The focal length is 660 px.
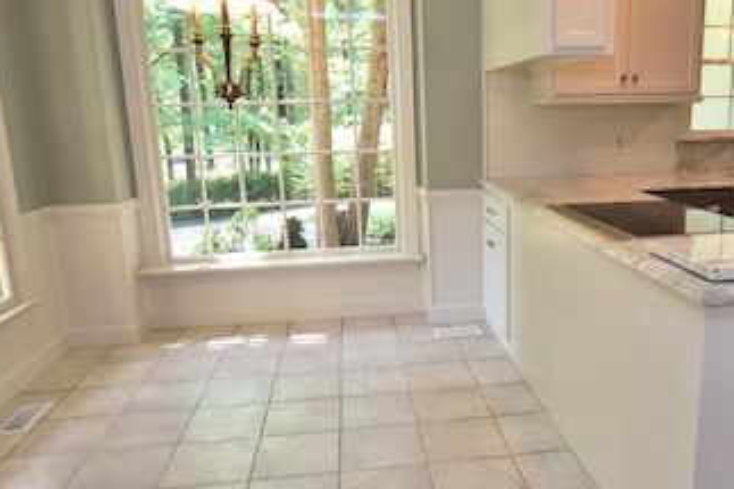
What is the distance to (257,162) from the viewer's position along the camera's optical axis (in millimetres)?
4209

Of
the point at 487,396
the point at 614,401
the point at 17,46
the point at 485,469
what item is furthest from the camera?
the point at 17,46

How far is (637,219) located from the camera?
2414mm

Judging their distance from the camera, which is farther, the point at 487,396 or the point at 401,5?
the point at 401,5

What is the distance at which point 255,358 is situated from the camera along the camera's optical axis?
3.67 m

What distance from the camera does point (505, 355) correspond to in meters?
3.47

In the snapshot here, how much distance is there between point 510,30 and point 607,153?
1134mm

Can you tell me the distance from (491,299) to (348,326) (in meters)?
0.92

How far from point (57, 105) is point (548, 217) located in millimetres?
2743

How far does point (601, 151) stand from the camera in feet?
12.6

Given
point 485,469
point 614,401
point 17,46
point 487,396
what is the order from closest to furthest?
1. point 614,401
2. point 485,469
3. point 487,396
4. point 17,46

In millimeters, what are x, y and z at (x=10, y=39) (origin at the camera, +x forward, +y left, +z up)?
(3622, 1770, 1029)

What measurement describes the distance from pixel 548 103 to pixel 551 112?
303 millimetres

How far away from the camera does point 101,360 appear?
12.5 feet

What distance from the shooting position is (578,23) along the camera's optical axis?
259cm

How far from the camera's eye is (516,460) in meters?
2.42

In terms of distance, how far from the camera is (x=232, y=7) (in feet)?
7.13

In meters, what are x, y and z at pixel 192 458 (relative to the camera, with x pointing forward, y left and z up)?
(2.64, 0.66, -0.83)

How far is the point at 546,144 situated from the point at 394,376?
1.67 meters

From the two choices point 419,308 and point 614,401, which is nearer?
point 614,401

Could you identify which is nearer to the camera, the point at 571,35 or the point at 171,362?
the point at 571,35

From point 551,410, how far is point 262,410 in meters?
1.28

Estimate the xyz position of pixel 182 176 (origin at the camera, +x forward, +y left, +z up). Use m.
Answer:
(4.23, 1.10, 0.41)
